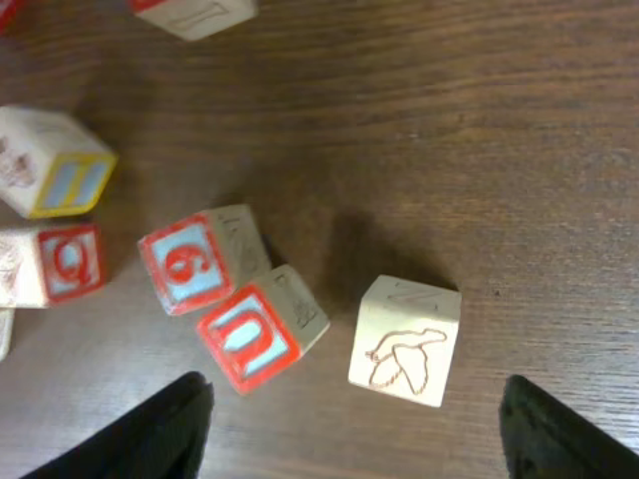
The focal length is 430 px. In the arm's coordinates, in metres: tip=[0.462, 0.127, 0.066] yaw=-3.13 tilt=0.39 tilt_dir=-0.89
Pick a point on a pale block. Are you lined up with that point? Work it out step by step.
Pale block: pixel (405, 337)
Going straight down, the gripper lands at: (385, 335)
Error right in the picture: about 0.007 m
Error up in the picture: about -0.001 m
Picture right, in the arm's axes = (cos(yaw), sin(yaw)) = (cos(-3.13), sin(-3.13)) = (-1.000, -0.012)
Picture up, in the arm's axes = (-sin(yaw), cos(yaw)) = (0.012, -1.000)
Move = error right * picture right + error up * picture up = 0.007 * (-1.000, -0.012) + (-0.001) * (0.012, -1.000) = (-0.007, 0.001) m
New position = tip + move = (0.462, 0.127) + (-0.007, 0.001) = (0.455, 0.128) m
Length of the move = sqrt((-0.007)^2 + 0.001^2) = 0.007 m
Lined up (within 0.02 m)? 0.007 < 0.02, so yes
